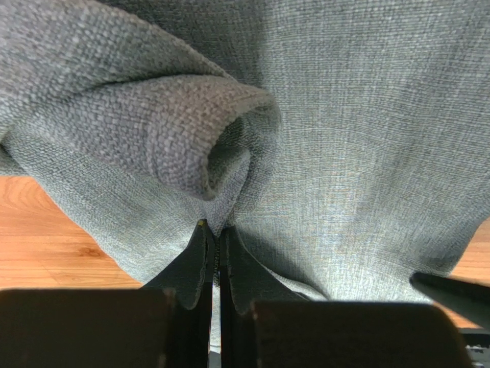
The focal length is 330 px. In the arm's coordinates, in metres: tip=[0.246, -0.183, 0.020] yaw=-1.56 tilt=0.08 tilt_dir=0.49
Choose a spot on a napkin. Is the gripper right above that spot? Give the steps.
Napkin: pixel (364, 153)
Spot straight below the gripper: (219, 212)
Gap right in the picture: about 0.054 m
Gap up in the picture: about 0.039 m
Picture right, in the arm's axes = (cos(yaw), sin(yaw)) = (cos(-1.56), sin(-1.56)) = (0.011, -1.000)
Picture up, in the arm's axes = (-sin(yaw), cos(yaw)) = (1.000, 0.011)
Move = gap right * picture right + gap up * picture up = 0.054 * (0.011, -1.000) + 0.039 * (1.000, 0.011) = (0.040, -0.054) m
Target = tip + move = (0.246, -0.183) + (0.040, -0.054) = (0.286, -0.237) m
Distance to move = sqrt(0.040^2 + (-0.054)^2) = 0.067 m
Lined up (within 0.02 m)? 0.067 >= 0.02, so no
